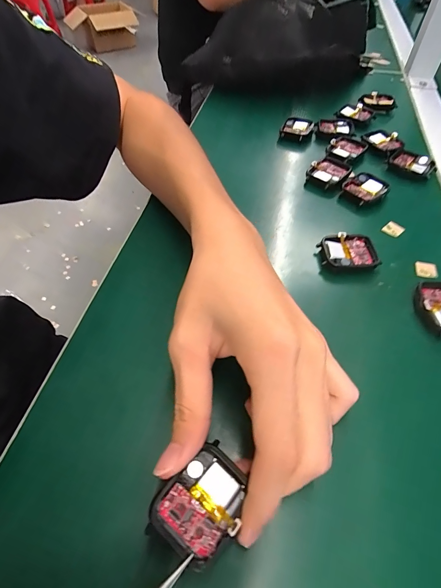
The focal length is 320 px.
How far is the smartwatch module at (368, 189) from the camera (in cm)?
32.3
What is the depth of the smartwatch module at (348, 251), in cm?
27.1
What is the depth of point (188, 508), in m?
0.146
